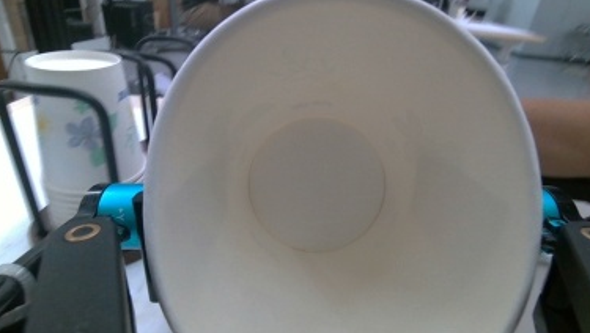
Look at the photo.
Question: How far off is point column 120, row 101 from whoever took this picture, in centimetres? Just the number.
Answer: 22.2

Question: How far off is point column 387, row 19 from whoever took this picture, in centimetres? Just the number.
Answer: 8.1

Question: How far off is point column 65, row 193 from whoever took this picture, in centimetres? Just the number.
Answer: 22.3

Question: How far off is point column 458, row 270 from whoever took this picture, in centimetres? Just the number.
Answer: 8.6

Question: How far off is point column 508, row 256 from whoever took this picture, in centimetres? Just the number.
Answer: 7.7

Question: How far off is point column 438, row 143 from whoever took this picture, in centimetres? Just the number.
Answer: 9.2

